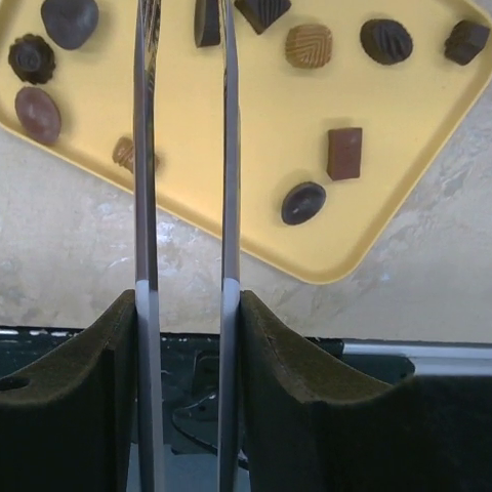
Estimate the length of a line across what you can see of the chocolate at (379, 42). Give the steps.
Actual size ≈ 3.2 cm
Edge pixels: (361, 42), (412, 42)
Size in the image = 412 - 361 = 51 px
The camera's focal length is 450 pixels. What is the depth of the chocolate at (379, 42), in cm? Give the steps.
Distance = focal length × actual size / size in the image = 450 × 3.2 / 51 = 28.2 cm
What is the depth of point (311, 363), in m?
0.086
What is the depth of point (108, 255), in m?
0.345
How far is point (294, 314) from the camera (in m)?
0.381
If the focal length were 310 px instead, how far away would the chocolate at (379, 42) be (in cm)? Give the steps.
Distance = focal length × actual size / size in the image = 310 × 3.2 / 51 = 19.5 cm
